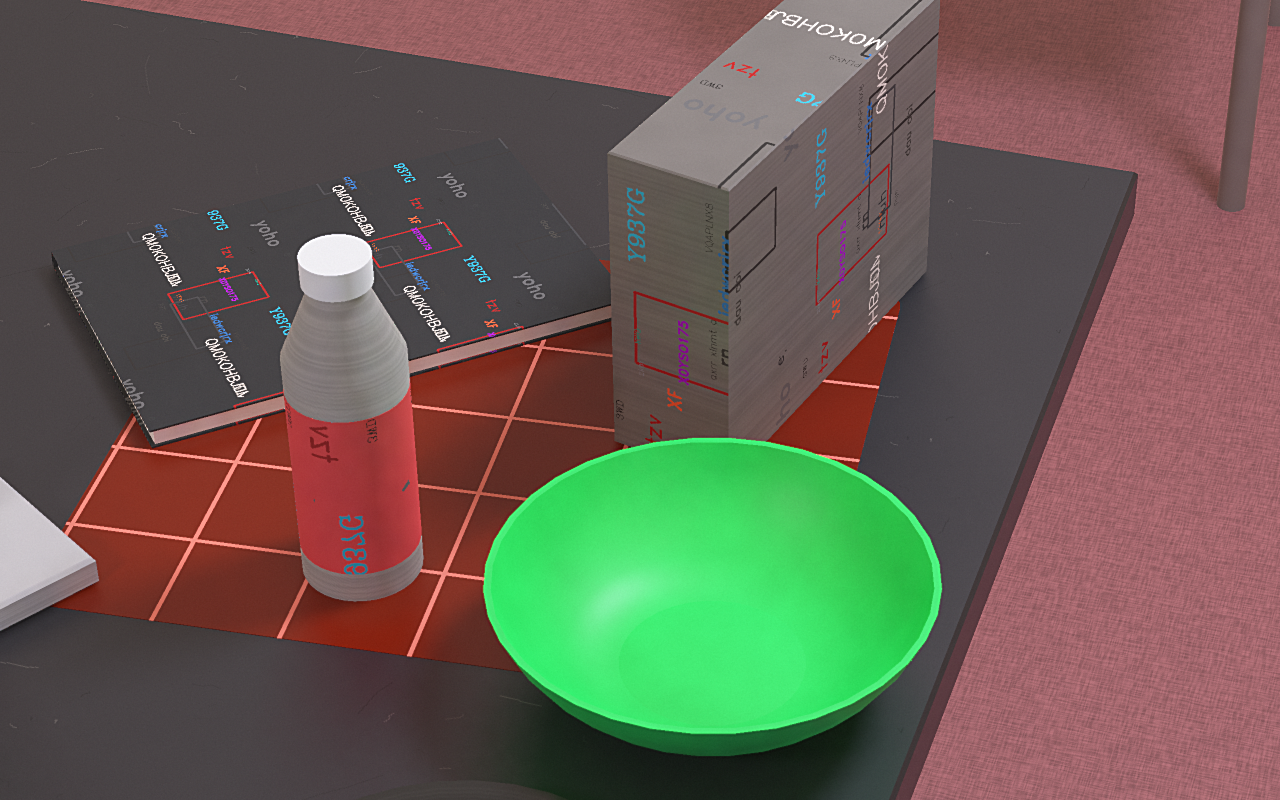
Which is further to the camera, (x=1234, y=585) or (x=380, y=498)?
(x=1234, y=585)

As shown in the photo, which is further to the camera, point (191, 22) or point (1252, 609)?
point (1252, 609)

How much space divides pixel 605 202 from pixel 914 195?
0.181m

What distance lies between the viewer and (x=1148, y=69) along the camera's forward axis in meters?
3.159

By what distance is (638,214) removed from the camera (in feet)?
4.211

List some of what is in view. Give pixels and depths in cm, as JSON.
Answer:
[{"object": "box", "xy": [770, 217], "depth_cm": 129.3}, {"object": "bottle", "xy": [350, 429], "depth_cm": 122.5}]

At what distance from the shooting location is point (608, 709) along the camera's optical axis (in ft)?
3.977

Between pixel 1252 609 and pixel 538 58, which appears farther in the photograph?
pixel 538 58

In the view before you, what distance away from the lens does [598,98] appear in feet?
5.295

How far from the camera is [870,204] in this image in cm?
138.6

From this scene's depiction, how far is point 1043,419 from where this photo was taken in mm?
1382

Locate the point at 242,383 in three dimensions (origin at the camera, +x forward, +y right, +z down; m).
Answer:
(1.391, -0.186, -0.008)

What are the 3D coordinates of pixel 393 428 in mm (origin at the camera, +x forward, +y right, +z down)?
(1236, -102, 12)

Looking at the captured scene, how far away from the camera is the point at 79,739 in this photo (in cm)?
121.4

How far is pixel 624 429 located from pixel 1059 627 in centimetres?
115.2

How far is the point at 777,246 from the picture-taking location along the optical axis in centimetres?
130.9

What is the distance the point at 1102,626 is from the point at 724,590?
1.222 m
